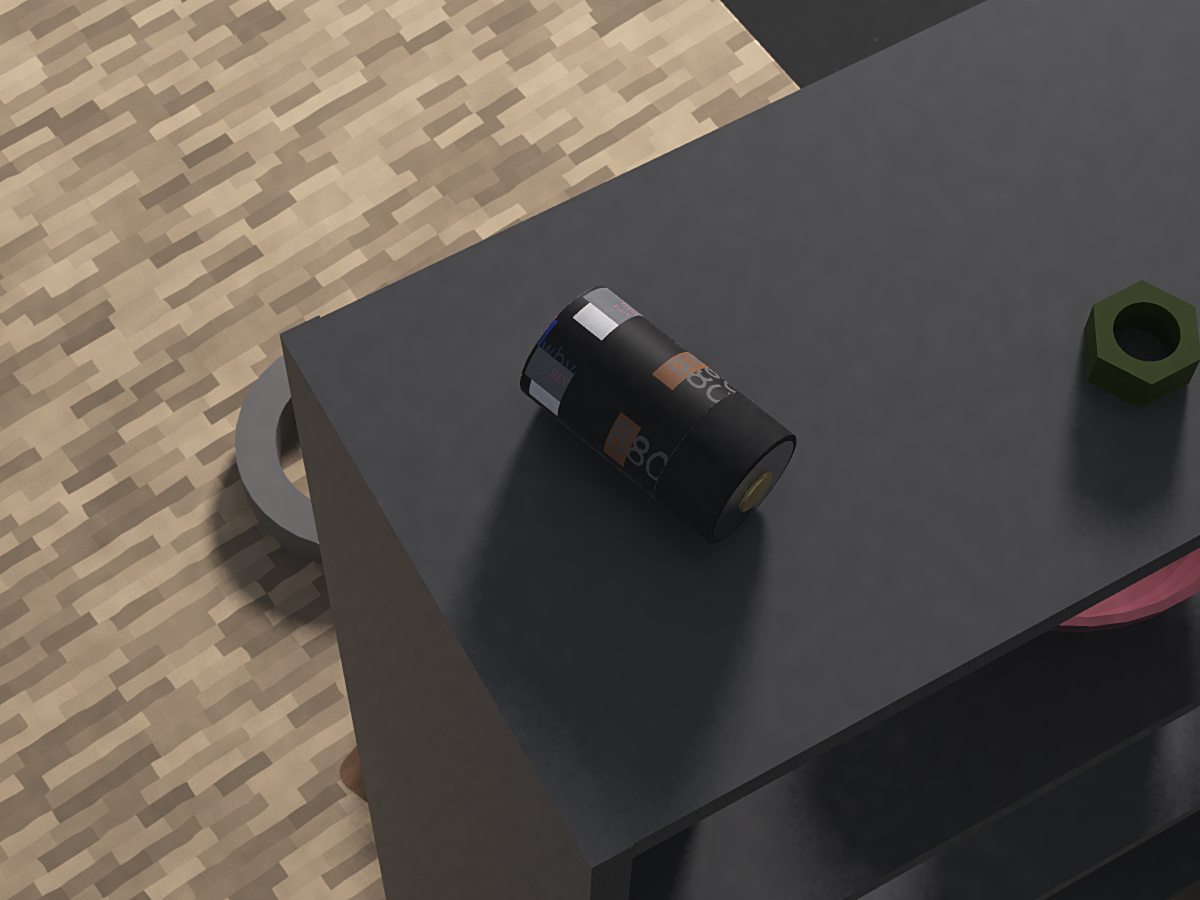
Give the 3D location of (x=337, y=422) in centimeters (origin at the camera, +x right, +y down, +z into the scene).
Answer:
(-6.5, -0.7, 64.7)

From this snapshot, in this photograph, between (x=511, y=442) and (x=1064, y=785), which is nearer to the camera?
(x=511, y=442)

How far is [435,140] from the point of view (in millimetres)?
1325

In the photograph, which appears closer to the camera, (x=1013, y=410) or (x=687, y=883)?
(x=1013, y=410)

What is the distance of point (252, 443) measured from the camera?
1.22 meters

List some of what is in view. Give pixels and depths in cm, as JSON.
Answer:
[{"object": "nut", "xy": [1151, 318], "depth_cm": 65.7}]

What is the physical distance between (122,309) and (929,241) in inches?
26.95

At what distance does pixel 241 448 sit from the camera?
122.0 cm

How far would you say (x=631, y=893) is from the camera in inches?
30.63

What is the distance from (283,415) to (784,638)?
64.3cm

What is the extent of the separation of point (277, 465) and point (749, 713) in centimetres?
63.1

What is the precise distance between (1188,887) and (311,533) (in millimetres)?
426

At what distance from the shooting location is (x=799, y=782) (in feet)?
2.61

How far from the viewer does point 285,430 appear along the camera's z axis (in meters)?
1.25

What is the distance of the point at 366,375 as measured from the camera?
0.65m

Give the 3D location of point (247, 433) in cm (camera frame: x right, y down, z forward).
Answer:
(-16.6, -0.8, 122.3)

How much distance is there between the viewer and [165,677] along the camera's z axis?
1.20 metres

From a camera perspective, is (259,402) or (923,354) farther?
(259,402)
